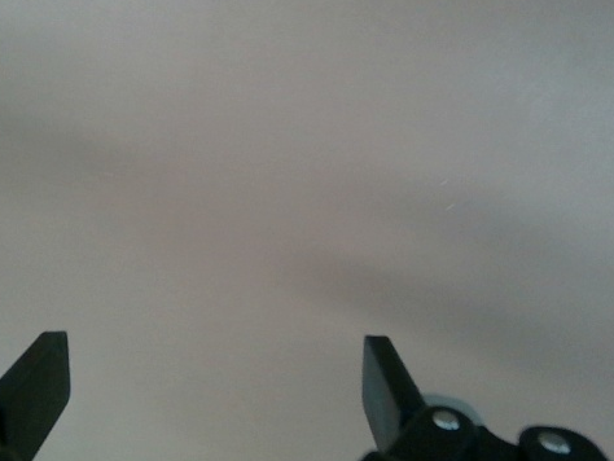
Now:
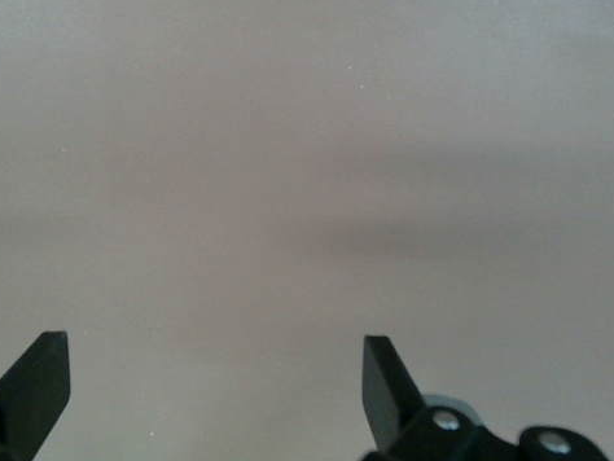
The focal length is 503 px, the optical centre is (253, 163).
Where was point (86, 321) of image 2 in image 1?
[77, 354]
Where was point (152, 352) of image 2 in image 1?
[134, 408]
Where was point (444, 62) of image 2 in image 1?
[554, 210]
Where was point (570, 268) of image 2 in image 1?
out of view
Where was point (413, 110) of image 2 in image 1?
[501, 251]
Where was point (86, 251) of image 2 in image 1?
[99, 284]
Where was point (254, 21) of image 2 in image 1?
[355, 102]
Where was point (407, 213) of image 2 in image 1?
[456, 356]
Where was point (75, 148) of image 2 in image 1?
[122, 176]
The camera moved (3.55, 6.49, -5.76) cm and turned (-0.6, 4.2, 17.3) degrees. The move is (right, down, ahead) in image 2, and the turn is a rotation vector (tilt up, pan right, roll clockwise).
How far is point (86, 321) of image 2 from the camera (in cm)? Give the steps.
Same point in image 1: (77, 354)
Lens distortion: small
Without the rotation = (77, 354) rotated by (0.6, -4.2, -17.3) degrees = (102, 403)
Parallax in y = 403 - 321 = 82 px
Pixels from centre = 403 - 163 = 240 px
Depth = (focal length * move down - pixels from centre * move ahead) / parallax = (503 * 6.49 - 240 * (-5.76)) / 82 = (3264.47 - (-1382.4)) / 82 = 4646.87 / 82 = 56.7 cm
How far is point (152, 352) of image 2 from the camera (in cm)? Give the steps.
Same point in image 1: (134, 408)
Lens distortion: small
Without the rotation = (134, 408) rotated by (0.6, -4.2, -17.3) degrees = (175, 435)
Parallax in y = 435 - 352 = 83 px
Pixels from centre = 435 - 163 = 272 px
Depth = (focal length * move down - pixels from centre * move ahead) / parallax = (503 * 6.49 - 272 * (-5.76)) / 83 = (3264.47 - (-1566.72)) / 83 = 4831.19 / 83 = 58.2 cm
